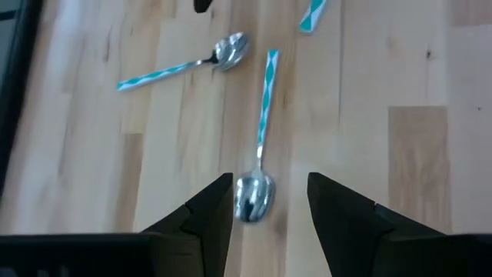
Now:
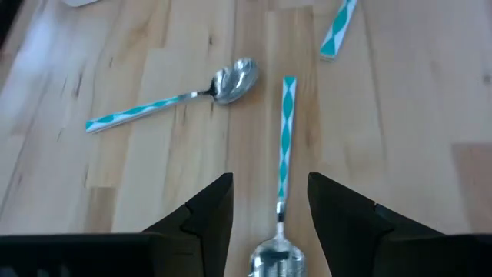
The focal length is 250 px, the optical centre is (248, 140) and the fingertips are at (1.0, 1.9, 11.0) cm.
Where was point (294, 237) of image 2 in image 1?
[267, 171]
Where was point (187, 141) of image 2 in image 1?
[194, 99]
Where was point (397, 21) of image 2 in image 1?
out of view
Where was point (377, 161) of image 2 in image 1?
[333, 119]
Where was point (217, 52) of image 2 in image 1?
[218, 25]
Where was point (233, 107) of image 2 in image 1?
[229, 73]
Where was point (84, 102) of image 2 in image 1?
[113, 66]
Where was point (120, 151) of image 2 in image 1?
[144, 106]
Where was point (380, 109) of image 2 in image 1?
[341, 78]
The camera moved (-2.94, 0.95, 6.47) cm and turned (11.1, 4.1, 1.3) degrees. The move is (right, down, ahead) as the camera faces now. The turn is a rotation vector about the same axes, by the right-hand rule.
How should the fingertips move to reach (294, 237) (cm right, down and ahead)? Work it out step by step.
Match in image 1: (267, 171)
Lens distortion: small
Corrected for the turn = (267, 171) rotated by (-11.1, -4.1, -1.3) degrees = (251, 222)
Parallax in x = 251 - 294 = -43 px
Pixels from centre = 251 - 248 = 3 px
Depth = (focal length × move right - pixels from centre × move ahead) / parallax = (250 × (-2.94) - 3 × 6.47) / (-43) = (-735 - 19.41) / (-43) = -754.41 / (-43) = 17.5 cm
Right of the camera = (x - centre x) × depth / focal length = (294 - 248) × 17.5 / 250 = 3.2 cm
Down from the camera = (y - centre y) × depth / focal length = (237 - 140) × 17.5 / 250 = 6.8 cm
From the fingertips = (right, down, depth) - fingertips = (3.2, 6.8, 17.5) - (1.0, 1.9, 11.0) = (2.2, 4.9, 6.5) cm
Between the fingers? no
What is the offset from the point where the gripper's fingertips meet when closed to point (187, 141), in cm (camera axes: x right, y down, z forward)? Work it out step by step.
Match in image 1: (194, 99)
Lens distortion: small
Corrected for the turn = (194, 99) rotated by (-11.1, -4.1, -1.3) degrees = (175, 149)
Parallax in x = 175 - 187 = -12 px
Pixels from centre = 175 - 248 = -73 px
Depth = (focal length × move right - pixels from centre × move ahead) / parallax = (250 × (-2.94) - (-73) × 6.47) / (-12) = (-735 - (-472.31)) / (-12) = -262.69 / (-12) = 21.9 cm
Right of the camera = (x - centre x) × depth / focal length = (187 - 248) × 21.9 / 250 = -5.3 cm
Down from the camera = (y - centre y) × depth / focal length = (141 - 140) × 21.9 / 250 = 0.1 cm
From the fingertips = (right, down, depth) - fingertips = (-5.3, 0.1, 21.9) - (1.0, 1.9, 11.0) = (-6.3, -1.8, 10.9) cm
Between the fingers? no
